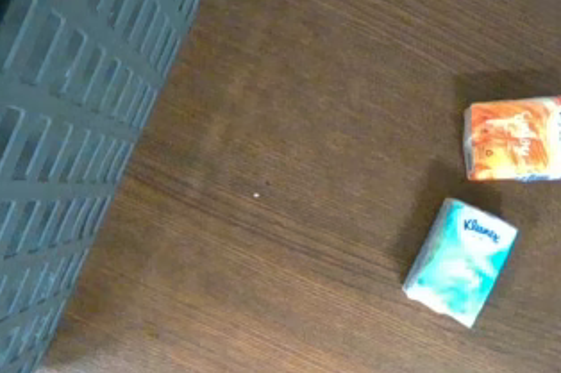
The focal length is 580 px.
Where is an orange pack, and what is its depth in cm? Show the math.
Pixel: (524, 132)
Edges: (519, 101), (524, 179)
Size in the image = √((524 − 519)² + (179 − 101)²) = 78 px
Actual size ≈ 5.4 cm
Depth = focal length × actual size ÷ size in the image = 580 × 5.4 ÷ 78 = 40.2 cm
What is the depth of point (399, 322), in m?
0.424
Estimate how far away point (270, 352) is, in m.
0.422
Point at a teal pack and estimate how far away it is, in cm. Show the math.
Pixel: (460, 261)
Edges: (436, 309), (484, 213)
Size in the image = √((484 − 436)² + (309 − 213)²) = 107 px
Actual size ≈ 7.3 cm
Depth = focal length × actual size ÷ size in the image = 580 × 7.3 ÷ 107 = 39.6 cm
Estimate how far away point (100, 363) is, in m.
0.419
